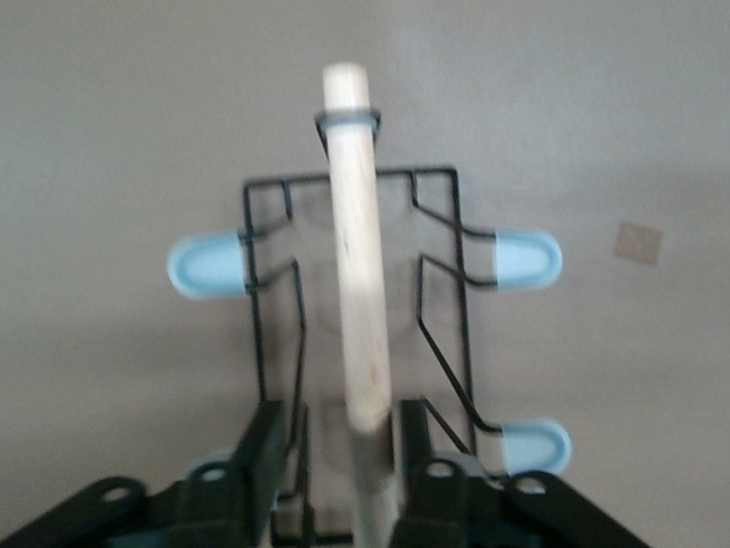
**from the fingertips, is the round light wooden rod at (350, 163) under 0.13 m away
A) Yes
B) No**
A

